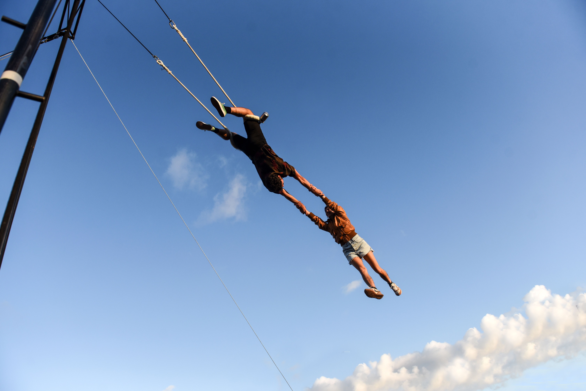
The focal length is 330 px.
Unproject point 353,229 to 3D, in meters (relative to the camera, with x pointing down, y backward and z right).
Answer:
(0.69, -6.68, 1.20)

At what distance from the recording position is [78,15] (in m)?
4.81

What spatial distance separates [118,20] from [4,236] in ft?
19.7

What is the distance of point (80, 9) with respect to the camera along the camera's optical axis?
15.7 feet

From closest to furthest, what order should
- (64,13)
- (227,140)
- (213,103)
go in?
(64,13), (213,103), (227,140)

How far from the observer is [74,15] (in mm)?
4434

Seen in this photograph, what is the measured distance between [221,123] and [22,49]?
13.3ft

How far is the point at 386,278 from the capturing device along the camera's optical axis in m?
6.45

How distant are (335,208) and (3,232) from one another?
16.8 feet

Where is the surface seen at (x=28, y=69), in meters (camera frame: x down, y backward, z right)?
(-0.97, -2.56, -2.03)

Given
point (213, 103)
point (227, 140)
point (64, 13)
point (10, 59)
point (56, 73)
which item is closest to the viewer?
point (10, 59)

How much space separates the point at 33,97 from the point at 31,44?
1.34ft

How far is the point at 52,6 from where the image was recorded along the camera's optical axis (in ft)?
9.03

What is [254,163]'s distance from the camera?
22.6ft

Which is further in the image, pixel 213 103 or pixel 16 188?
pixel 213 103

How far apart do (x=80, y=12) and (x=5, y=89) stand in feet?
10.6

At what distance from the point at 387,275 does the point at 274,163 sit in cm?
310

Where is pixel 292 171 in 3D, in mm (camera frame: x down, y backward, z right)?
(-493, -6891, -1)

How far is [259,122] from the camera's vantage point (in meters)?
6.62

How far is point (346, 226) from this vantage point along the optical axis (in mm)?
6664

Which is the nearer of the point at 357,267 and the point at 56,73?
the point at 56,73

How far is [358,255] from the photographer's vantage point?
21.6ft

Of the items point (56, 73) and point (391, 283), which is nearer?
point (56, 73)
